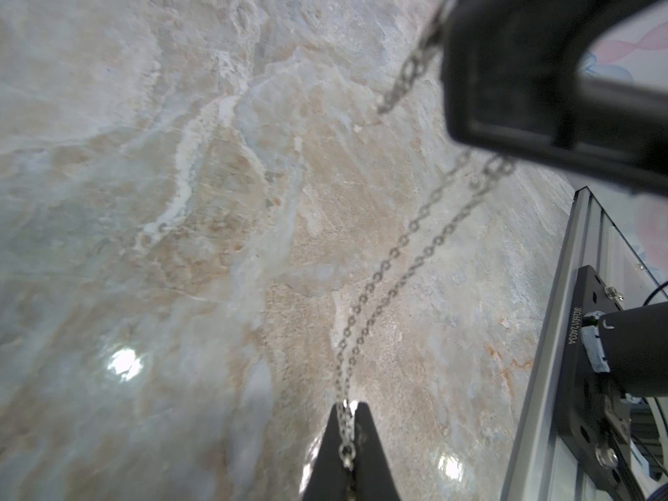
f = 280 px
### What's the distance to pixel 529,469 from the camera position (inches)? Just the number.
6.1

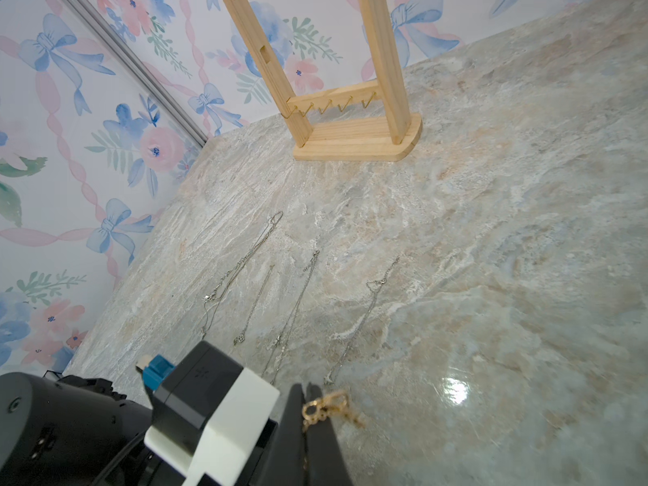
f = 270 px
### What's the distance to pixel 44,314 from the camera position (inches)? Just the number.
23.4

